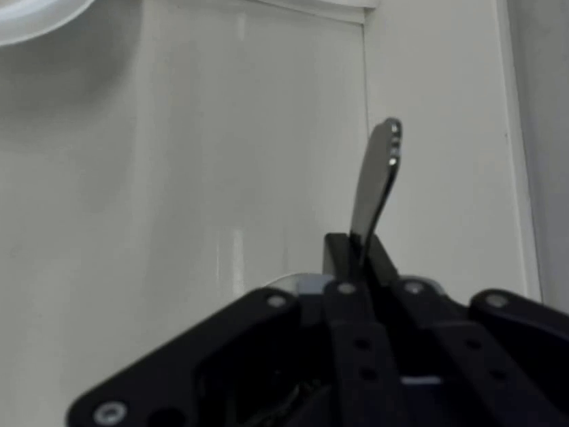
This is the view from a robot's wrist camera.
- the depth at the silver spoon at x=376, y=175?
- 151 mm
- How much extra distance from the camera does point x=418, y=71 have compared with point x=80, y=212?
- 158 mm
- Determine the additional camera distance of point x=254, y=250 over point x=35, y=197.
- 86 mm
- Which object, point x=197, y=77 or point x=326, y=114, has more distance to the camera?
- point x=326, y=114
